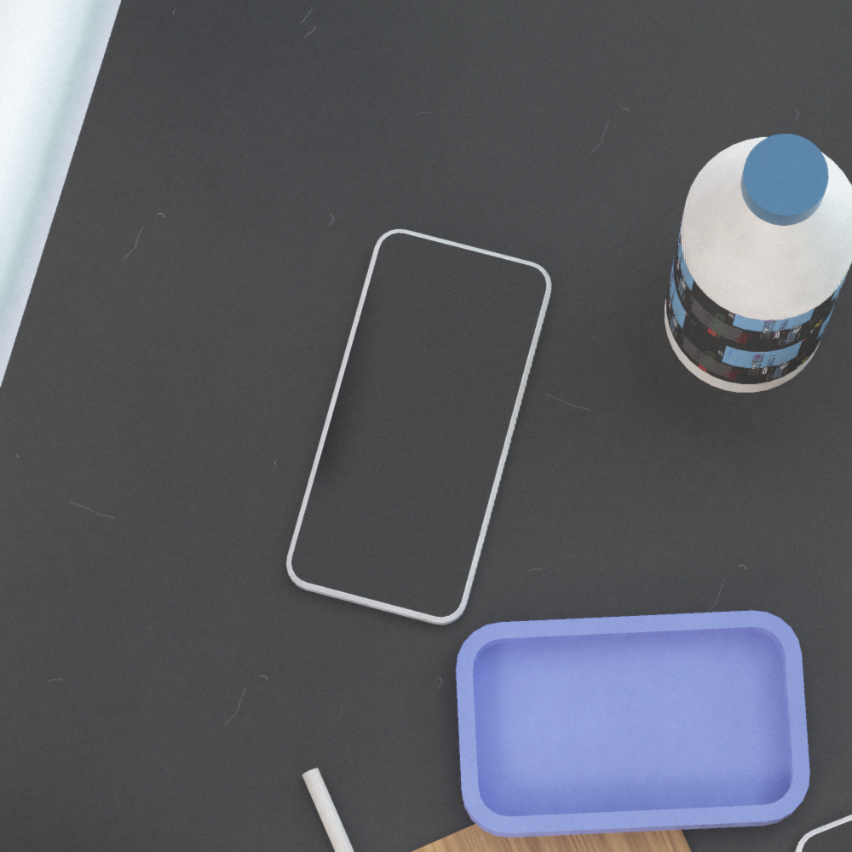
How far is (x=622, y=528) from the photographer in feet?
4.62

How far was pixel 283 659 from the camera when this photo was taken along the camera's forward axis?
1398mm

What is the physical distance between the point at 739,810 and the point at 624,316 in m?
0.21

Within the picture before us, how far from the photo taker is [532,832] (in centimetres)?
136.5

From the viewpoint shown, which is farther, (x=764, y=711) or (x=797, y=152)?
(x=764, y=711)

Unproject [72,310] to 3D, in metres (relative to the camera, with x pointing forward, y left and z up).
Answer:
(1.430, 0.144, 0.047)

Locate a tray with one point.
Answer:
(631, 723)

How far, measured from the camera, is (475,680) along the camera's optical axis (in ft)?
4.56

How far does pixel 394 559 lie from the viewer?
1398 mm

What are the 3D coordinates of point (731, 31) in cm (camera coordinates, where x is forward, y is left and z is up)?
(145.2, -12.6, 16.3)

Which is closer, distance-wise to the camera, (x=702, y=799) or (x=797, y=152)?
(x=797, y=152)

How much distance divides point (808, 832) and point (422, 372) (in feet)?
0.78

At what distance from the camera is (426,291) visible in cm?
142.1

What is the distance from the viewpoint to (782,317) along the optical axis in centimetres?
130.1

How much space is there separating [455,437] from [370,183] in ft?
0.38

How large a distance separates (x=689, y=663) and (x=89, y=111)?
1.102 ft

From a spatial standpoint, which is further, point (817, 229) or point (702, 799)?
point (702, 799)

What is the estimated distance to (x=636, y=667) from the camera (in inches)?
54.71
